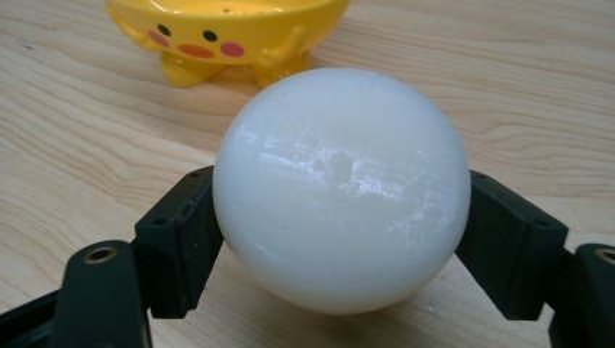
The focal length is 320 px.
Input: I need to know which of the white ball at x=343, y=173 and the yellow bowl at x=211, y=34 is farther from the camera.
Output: the yellow bowl
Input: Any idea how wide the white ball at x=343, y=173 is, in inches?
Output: 2.4 inches
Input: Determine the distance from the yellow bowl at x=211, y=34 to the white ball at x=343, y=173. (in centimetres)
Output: 9.3 centimetres
